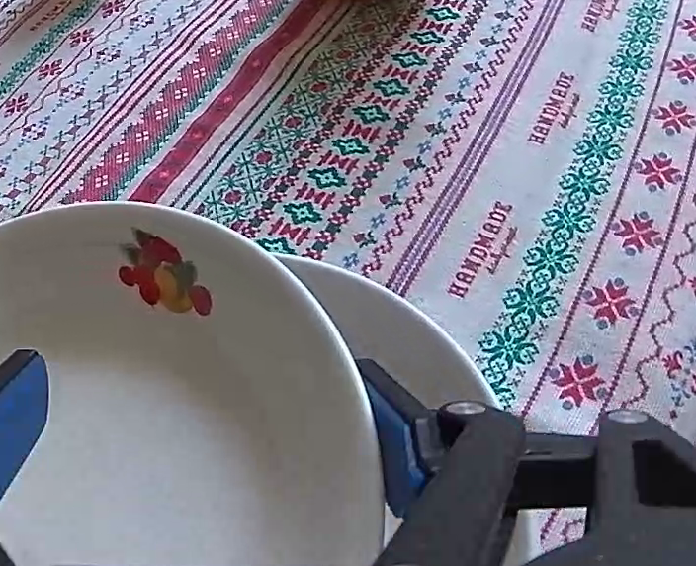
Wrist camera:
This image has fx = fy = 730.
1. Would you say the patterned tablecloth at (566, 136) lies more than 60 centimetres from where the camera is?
no
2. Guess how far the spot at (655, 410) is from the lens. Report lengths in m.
about 0.203 metres
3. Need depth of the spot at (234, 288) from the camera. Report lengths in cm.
about 16.4 centimetres
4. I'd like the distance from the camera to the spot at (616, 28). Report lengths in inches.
about 11.7 inches
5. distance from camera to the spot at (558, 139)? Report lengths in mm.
about 269 millimetres
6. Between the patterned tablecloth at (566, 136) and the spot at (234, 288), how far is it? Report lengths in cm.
about 16.2 centimetres
